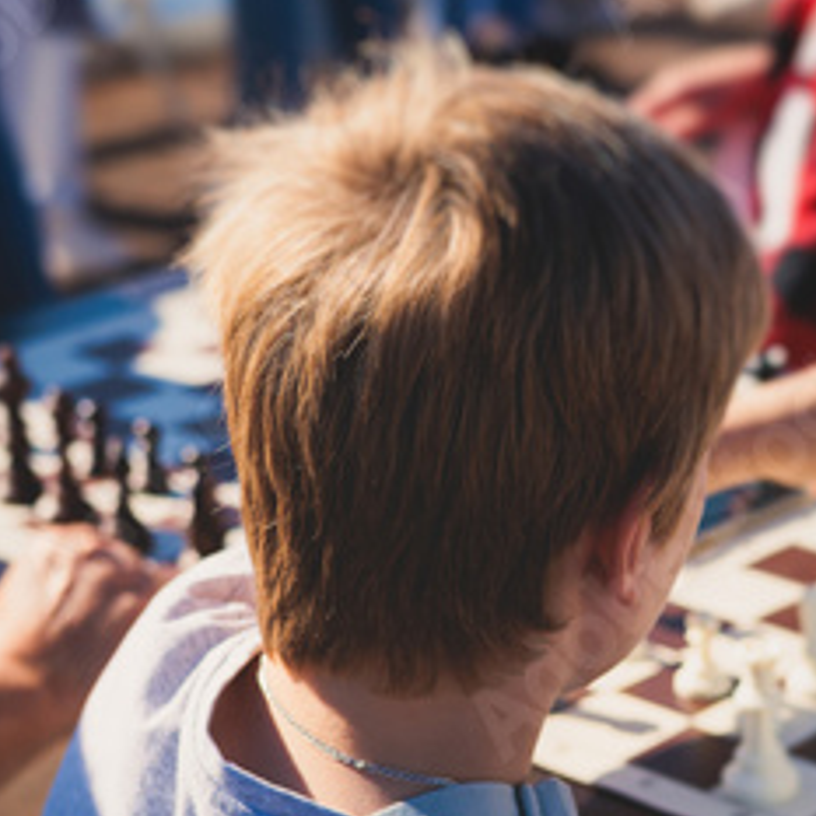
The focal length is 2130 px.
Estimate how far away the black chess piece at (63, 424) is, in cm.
204.5
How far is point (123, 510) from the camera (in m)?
1.85
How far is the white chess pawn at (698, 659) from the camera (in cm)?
149.5
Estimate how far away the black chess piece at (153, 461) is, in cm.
194.2
